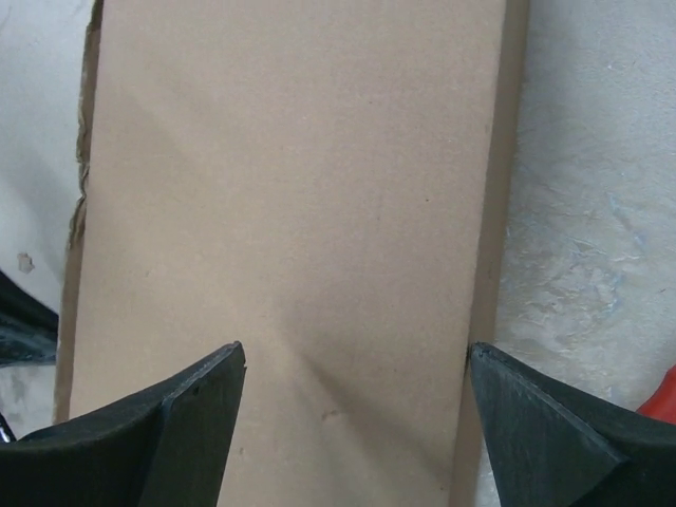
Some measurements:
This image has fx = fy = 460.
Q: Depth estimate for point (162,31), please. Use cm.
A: 20.0
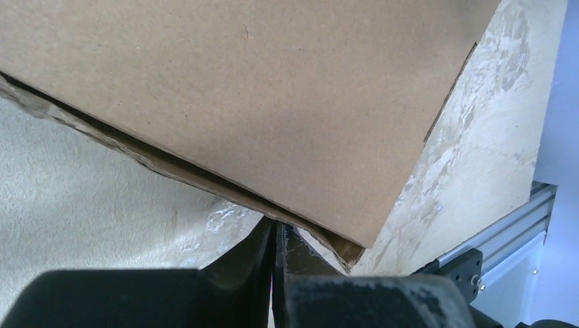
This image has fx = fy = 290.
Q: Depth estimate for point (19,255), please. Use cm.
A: 12.6
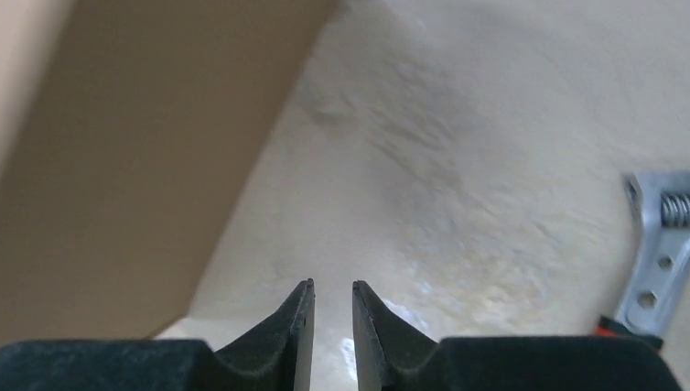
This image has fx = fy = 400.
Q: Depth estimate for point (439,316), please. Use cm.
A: 23.1
